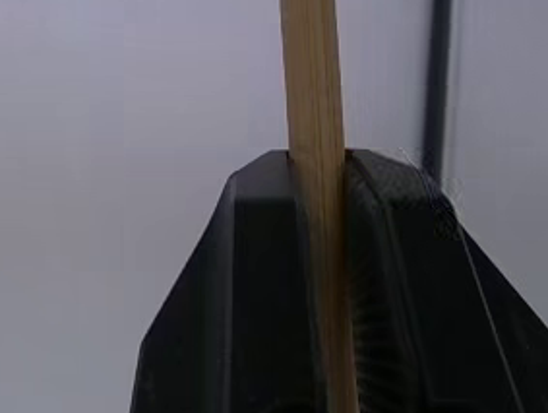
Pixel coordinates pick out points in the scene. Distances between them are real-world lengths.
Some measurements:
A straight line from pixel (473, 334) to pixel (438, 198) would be 17 mm long.
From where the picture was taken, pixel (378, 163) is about 91 mm away.
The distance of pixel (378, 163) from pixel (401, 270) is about 22 mm.
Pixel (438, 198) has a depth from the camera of 80 mm.
